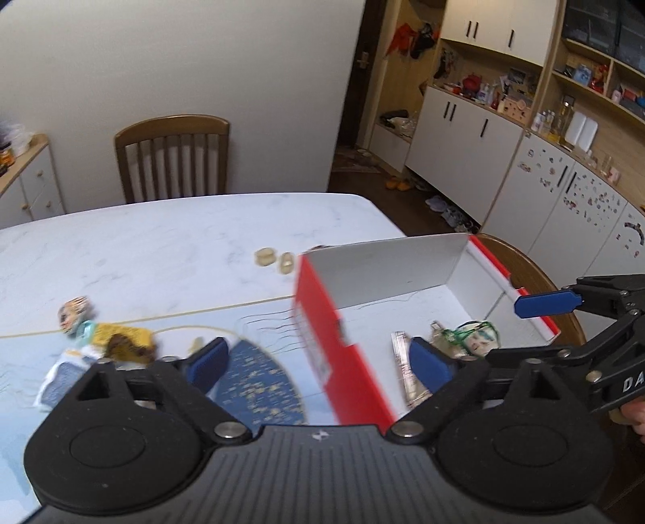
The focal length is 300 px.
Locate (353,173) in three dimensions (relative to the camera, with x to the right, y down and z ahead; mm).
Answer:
(321, -893, 2721)

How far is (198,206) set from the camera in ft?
1.806

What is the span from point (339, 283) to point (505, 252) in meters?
0.461

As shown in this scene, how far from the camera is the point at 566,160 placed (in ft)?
4.043

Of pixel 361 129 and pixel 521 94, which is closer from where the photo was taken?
pixel 521 94

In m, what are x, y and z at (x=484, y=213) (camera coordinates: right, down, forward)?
(1.187, -0.396, 1.913)

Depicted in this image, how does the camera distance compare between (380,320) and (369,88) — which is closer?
(380,320)

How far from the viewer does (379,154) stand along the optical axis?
2.926 meters

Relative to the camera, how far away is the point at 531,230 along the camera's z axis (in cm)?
157.3

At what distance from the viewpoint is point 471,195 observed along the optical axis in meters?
1.995

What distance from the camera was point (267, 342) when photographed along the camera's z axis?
359 millimetres

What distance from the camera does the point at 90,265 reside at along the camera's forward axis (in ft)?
1.276

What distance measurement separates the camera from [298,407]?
0.301m

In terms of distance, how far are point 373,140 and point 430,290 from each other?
9.412 feet

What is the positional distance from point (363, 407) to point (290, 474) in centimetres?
20.8

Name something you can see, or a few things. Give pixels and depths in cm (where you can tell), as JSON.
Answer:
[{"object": "yellow toy", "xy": [121, 338], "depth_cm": 26.4}, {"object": "marble table", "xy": [160, 242], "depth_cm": 45.8}, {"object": "white-blue packet", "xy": [60, 374]}, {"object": "silver foil packet", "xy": [408, 370]}]

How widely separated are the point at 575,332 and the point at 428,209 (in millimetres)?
2139

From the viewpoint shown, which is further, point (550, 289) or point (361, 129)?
point (361, 129)
